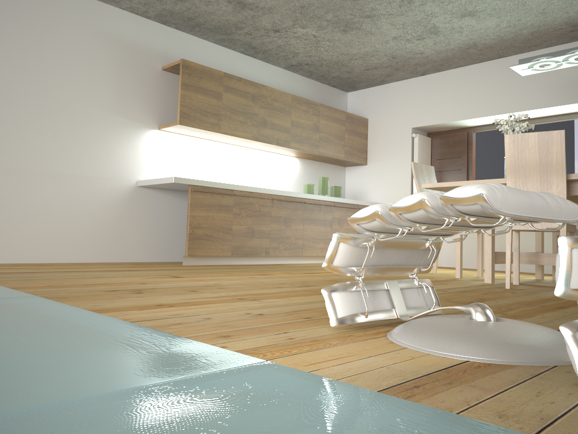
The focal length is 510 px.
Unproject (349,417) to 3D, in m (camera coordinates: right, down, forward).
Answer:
(0.10, 0.31, 0.81)

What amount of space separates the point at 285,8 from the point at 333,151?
2.23 meters

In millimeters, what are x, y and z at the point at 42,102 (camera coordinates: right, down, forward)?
(-2133, -992, 4363)

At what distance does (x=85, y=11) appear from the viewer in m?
4.63

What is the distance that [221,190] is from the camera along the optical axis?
4.94 meters

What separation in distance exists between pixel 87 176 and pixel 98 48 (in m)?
1.21

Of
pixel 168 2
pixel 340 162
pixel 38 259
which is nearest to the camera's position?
pixel 38 259

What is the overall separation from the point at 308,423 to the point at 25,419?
0.42 meters

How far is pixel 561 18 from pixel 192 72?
11.8 feet

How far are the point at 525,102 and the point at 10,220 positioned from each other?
5300 millimetres

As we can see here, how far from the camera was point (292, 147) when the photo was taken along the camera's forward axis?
6.03 meters

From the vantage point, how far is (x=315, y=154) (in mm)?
6384

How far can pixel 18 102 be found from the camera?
4.23 metres

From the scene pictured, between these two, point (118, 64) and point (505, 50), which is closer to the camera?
point (118, 64)

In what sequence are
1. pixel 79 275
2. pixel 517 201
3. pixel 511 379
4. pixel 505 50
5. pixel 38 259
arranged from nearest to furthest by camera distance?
pixel 511 379
pixel 517 201
pixel 79 275
pixel 38 259
pixel 505 50

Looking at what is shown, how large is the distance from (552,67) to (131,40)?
3828 mm

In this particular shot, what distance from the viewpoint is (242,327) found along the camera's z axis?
5.18ft

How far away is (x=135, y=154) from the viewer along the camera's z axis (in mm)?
4989

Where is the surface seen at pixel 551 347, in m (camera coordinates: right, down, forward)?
(0.65, 0.32, 1.26)

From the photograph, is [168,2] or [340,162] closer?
[168,2]

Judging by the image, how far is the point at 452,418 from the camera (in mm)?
814

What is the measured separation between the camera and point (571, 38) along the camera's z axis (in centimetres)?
521

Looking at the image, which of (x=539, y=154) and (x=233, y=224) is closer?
(x=539, y=154)
